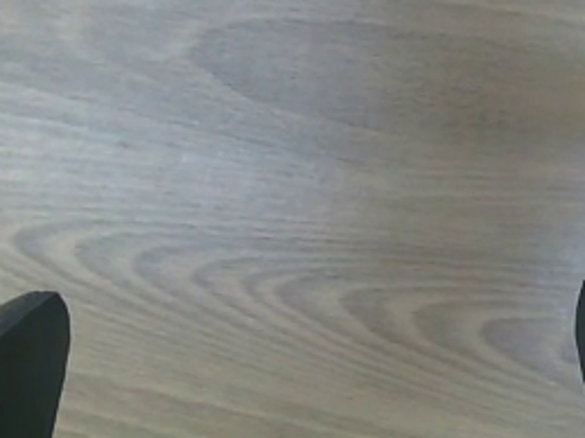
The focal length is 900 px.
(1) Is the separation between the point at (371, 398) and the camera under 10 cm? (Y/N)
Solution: N
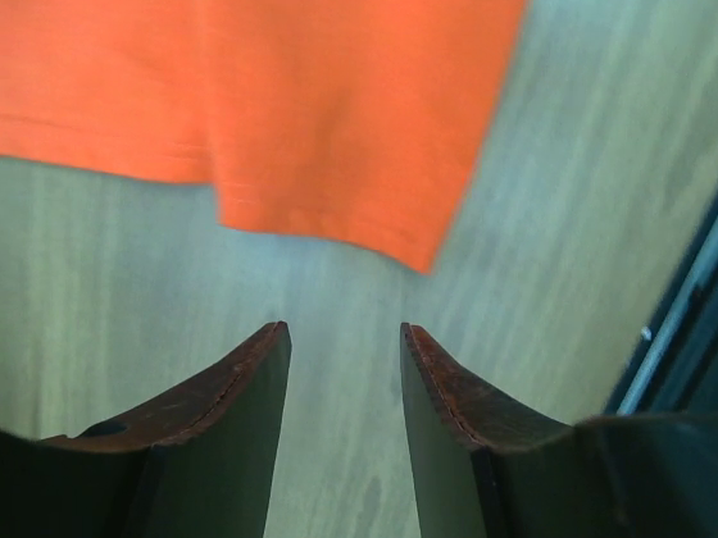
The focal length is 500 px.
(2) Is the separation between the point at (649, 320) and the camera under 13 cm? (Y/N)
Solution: N
